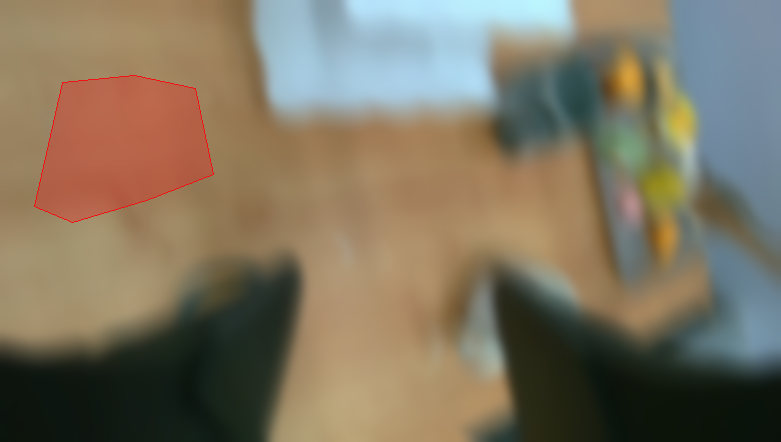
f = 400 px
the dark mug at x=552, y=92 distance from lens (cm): 38.0
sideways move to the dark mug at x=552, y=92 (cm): 14.5 right
